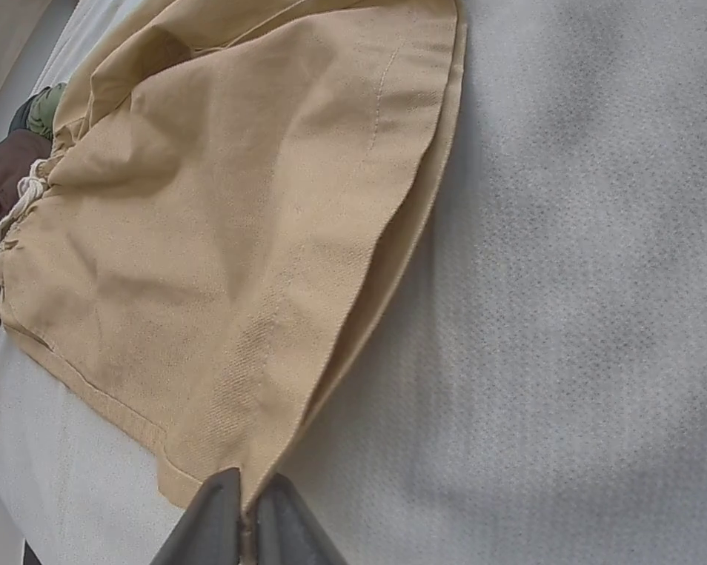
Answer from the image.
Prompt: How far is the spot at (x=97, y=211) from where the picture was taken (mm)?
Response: ~245 mm

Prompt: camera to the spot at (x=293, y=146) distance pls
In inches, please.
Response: ~5 in

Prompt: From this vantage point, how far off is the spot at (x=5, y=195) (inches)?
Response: ~15 in

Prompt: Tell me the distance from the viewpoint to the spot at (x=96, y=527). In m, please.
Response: ~0.16 m

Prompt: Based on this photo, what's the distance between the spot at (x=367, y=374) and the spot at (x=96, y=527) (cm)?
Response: ~19 cm

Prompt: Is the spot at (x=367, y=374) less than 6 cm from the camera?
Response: no

